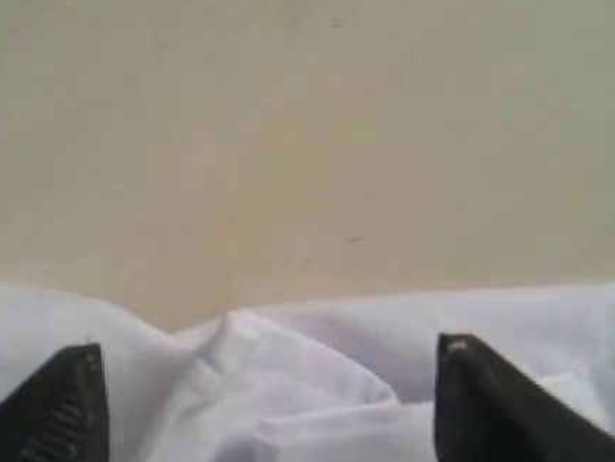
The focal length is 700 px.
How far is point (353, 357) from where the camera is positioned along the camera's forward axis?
219 millimetres

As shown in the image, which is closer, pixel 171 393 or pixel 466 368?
pixel 466 368

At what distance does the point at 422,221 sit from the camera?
22.1 centimetres

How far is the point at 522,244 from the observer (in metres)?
0.22

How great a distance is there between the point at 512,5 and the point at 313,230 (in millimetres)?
90

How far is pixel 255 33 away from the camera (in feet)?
0.70

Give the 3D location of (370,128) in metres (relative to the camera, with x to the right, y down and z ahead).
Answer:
(0.019, -0.031, 0.217)

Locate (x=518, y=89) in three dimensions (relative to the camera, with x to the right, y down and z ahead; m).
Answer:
(0.063, -0.043, 0.218)

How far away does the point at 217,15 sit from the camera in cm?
21.2

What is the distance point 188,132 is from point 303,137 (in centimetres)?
3.5

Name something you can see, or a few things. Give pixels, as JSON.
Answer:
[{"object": "white T-shirt", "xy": [290, 452]}]

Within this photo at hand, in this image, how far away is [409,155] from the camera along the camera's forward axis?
21.9cm

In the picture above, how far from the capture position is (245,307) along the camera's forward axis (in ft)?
0.72

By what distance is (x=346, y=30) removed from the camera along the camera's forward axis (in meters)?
0.21

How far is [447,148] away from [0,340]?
5.95 inches

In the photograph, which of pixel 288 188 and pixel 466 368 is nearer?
pixel 466 368
